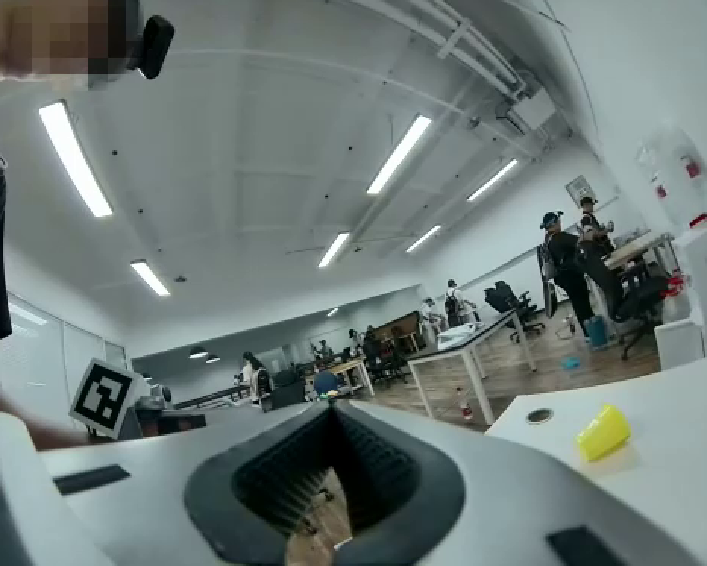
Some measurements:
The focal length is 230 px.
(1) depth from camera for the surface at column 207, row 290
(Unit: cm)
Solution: 412.1
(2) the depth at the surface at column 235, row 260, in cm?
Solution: 439.4
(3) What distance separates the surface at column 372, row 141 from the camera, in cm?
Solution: 301.4
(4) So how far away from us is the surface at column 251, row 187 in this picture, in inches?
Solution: 117.3
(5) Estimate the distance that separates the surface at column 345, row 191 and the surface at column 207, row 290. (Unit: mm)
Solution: 3325
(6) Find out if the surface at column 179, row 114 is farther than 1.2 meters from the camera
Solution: yes
